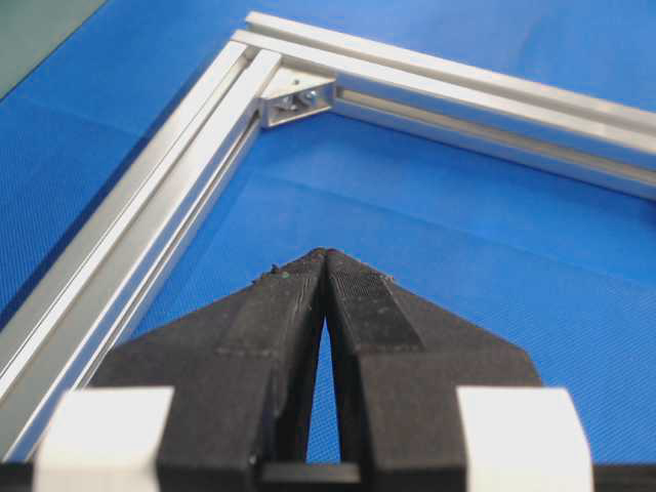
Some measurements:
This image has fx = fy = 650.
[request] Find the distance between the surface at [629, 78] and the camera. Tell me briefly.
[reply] The estimated depth of the surface at [629, 78] from the camera is 0.376 m.
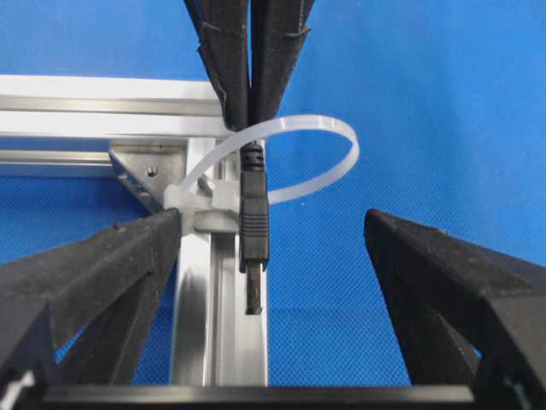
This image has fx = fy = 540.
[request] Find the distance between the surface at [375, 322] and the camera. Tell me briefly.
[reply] The estimated depth of the surface at [375, 322] from the camera is 0.202 m.
